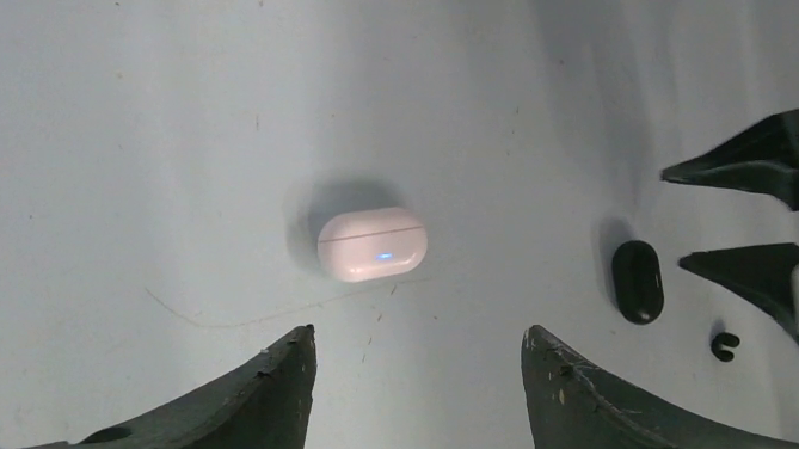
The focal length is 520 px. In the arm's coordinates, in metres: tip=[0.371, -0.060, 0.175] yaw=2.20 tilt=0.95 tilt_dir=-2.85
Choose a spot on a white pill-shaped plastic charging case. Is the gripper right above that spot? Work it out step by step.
White pill-shaped plastic charging case: at (372, 241)
Going straight down, the gripper lands at: (300, 307)
Offset right in the image ~ 0.036 m
Offset up in the image ~ 0.038 m
Image right, in the arm's axes = (cos(yaw), sin(yaw)) = (cos(2.20), sin(2.20)) = (-0.589, 0.808)
Image up, in the arm's axes = (-sin(yaw), cos(yaw)) = (-0.808, -0.589)
Move = offset right * image right + offset up * image up = 0.036 * (-0.589, 0.808) + 0.038 * (-0.808, -0.589) = (-0.052, 0.007) m
New position = tip + move = (0.371, -0.060) + (-0.052, 0.007) = (0.319, -0.053) m
Distance to move = sqrt((-0.052)**2 + 0.007**2) = 0.052 m
Lined up (within 0.02 m)? 0.052 >= 0.02, so no
